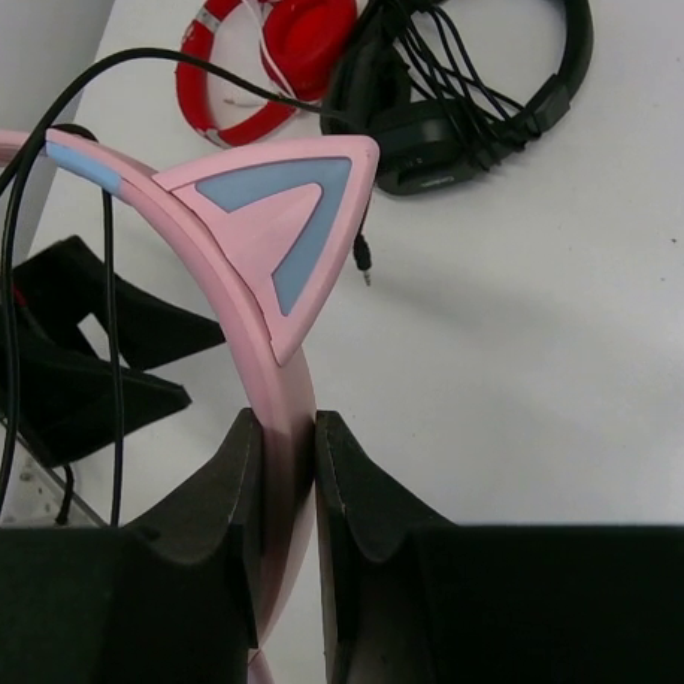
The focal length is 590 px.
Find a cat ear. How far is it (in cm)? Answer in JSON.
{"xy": [283, 205], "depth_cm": 12.8}
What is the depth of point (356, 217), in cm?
12.4
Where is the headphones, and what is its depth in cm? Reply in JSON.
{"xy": [306, 30], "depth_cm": 46.8}
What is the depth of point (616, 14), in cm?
38.2
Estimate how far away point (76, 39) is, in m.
0.765
